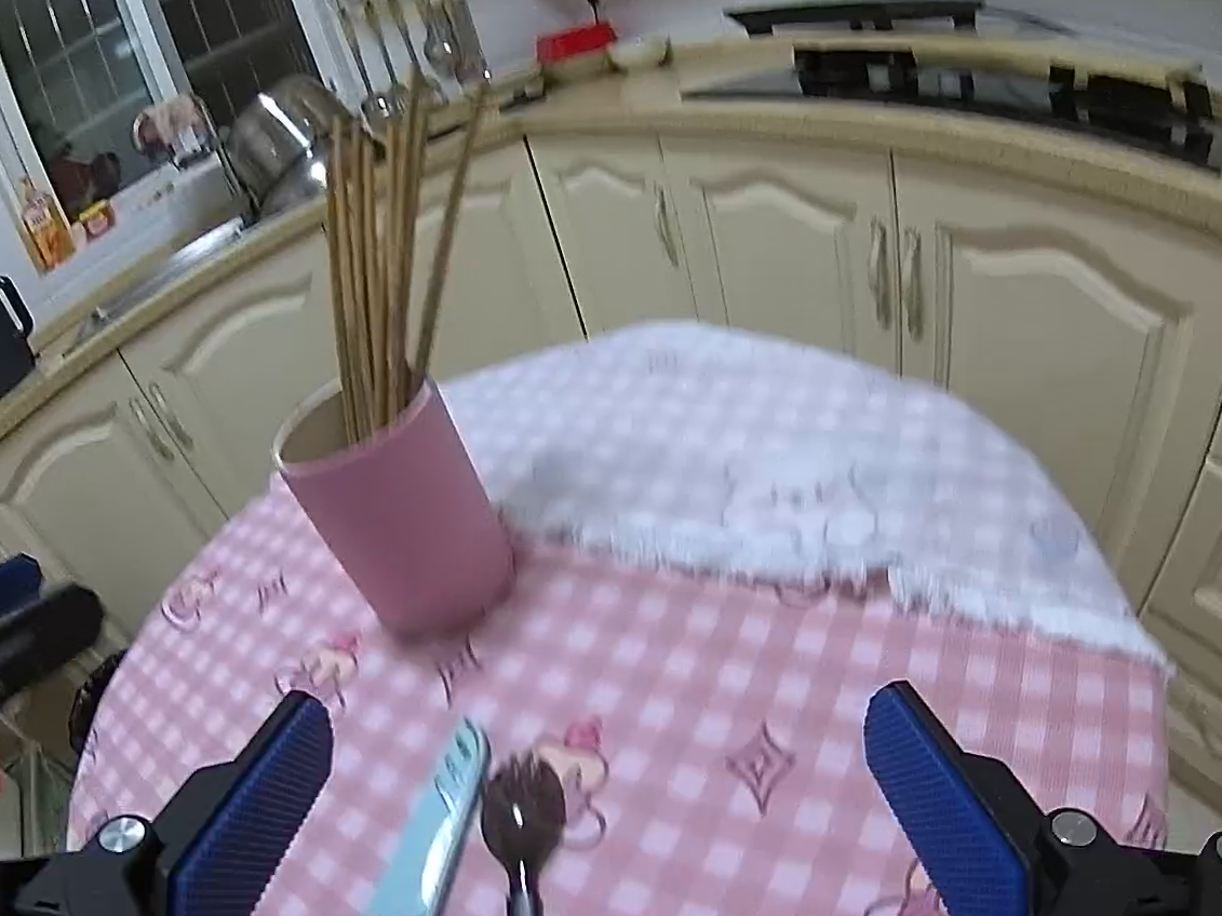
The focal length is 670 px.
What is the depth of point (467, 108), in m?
1.53
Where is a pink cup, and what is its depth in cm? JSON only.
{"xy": [399, 503], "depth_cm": 27.2}
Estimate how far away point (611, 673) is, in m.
0.28
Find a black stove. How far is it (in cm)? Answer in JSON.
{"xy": [1108, 108], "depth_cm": 50.1}
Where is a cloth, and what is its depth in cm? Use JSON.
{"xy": [687, 444], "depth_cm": 37.4}
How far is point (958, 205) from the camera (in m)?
0.57
